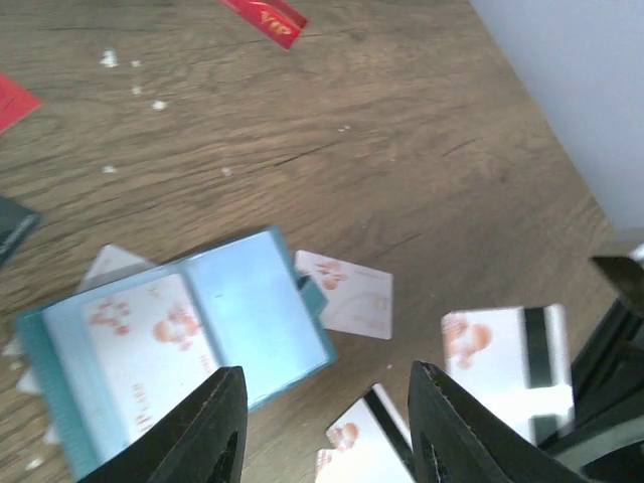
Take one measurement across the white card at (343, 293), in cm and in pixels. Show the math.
Actual span: about 5.4 cm
Edge pixels: (334, 329), (351, 264)
Span in the image = sqrt((351 - 334)^2 + (329 - 264)^2) = 67 px
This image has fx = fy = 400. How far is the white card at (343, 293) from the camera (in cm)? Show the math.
Distance from the camera = focal length * actual span / span in the image = 400 * 5.4 / 67 = 32.2 cm
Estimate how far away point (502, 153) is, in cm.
46.3
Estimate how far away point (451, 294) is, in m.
0.35
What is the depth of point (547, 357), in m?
0.18
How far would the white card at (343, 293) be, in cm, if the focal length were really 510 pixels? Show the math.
Distance from the camera = focal length * actual span / span in the image = 510 * 5.4 / 67 = 41.1 cm
